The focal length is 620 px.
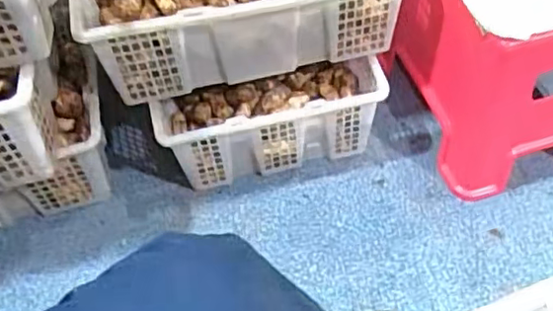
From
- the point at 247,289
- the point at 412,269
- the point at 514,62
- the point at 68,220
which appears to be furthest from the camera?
the point at 68,220

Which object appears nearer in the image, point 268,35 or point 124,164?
point 268,35

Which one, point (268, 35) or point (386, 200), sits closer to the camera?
point (268, 35)

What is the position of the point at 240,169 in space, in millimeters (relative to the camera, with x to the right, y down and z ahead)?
(-56, 21, 976)

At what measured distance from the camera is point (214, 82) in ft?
3.025

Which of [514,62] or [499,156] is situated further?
[499,156]

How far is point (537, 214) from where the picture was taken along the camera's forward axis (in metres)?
0.930

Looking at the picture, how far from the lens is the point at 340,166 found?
1025mm

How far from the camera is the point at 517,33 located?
29.85 inches

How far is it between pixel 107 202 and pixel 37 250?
122 mm

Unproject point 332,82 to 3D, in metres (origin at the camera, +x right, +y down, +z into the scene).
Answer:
(0.093, -0.122, 1.017)

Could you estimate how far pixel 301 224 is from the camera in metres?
0.960

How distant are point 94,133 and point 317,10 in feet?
1.149

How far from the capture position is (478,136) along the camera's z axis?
91.2cm

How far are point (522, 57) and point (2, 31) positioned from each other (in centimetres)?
63.2

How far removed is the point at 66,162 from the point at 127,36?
0.710 ft

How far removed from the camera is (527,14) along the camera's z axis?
2.558ft

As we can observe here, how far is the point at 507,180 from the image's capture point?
947 mm

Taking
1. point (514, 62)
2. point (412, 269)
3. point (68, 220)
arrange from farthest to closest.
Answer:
point (68, 220), point (412, 269), point (514, 62)

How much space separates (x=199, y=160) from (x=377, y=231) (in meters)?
0.289

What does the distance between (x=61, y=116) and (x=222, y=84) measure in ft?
0.797

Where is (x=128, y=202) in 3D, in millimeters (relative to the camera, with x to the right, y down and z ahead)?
(-234, 74, 1004)

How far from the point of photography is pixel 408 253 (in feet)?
3.001
